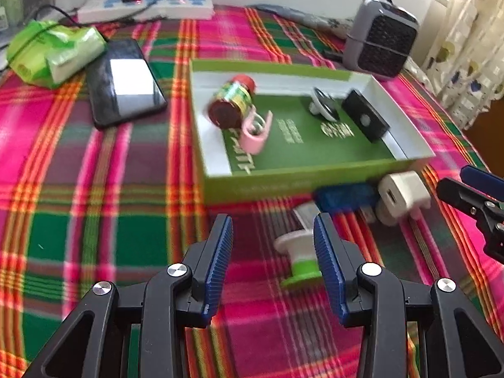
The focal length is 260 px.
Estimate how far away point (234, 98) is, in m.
0.213
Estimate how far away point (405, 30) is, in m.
0.328
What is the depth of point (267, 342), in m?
0.124
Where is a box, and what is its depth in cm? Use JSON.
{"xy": [308, 153], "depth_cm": 23.6}
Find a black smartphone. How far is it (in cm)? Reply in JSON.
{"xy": [124, 91], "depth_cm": 22.0}
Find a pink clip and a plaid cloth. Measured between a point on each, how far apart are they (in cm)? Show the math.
Pink clip: pixel (254, 134), depth ≈ 21.9 cm
Plaid cloth: pixel (52, 206), depth ≈ 13.6 cm
Offset across the image ≈ 15.7 cm
Depth offset = 21.9 − 13.6 = 8.3 cm
Straight-line distance = √(offset across the image² + depth offset²) = √(15.7² + 8.3²) = 17.8 cm
